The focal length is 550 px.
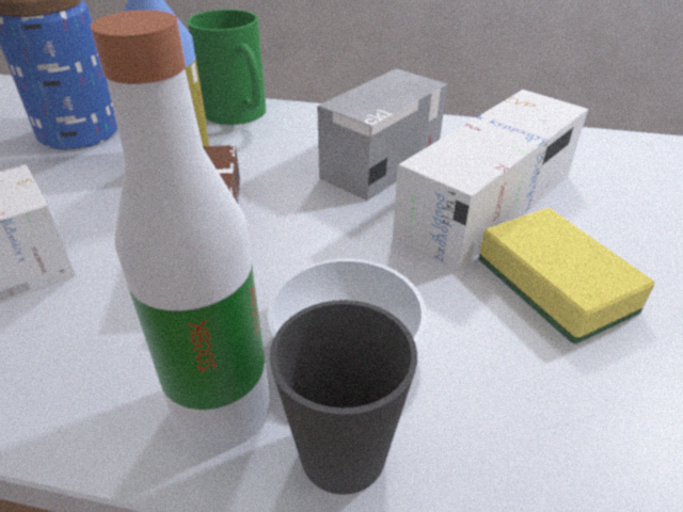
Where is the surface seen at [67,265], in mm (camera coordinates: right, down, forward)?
(-214, 7, 432)

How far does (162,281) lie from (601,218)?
413 mm

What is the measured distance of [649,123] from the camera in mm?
924

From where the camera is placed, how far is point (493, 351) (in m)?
0.381

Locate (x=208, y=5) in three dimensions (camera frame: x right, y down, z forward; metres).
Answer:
(-0.229, -0.432, 0.956)

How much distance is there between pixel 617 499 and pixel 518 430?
61mm

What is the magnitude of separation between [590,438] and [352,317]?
0.165 metres

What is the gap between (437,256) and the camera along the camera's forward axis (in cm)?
45.3

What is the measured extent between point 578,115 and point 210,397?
408 millimetres

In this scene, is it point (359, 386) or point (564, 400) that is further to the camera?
point (564, 400)

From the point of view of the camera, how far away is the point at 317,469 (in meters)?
0.287

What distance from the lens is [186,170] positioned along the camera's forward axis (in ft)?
0.737

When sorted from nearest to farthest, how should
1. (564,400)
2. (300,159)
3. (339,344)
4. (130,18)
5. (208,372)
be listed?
(130,18), (208,372), (339,344), (564,400), (300,159)

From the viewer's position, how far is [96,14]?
1.008m

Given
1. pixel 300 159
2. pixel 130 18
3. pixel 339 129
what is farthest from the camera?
pixel 300 159

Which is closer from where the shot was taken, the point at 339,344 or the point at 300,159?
the point at 339,344

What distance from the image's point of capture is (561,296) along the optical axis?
1.247ft

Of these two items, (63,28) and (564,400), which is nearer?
(564,400)

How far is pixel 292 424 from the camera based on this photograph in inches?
10.52

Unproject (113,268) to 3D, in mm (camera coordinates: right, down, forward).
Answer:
(-185, 10, 449)

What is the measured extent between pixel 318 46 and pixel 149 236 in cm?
81.2

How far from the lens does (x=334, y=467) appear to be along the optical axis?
0.277 meters

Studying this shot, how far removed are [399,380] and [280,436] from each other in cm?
9.2
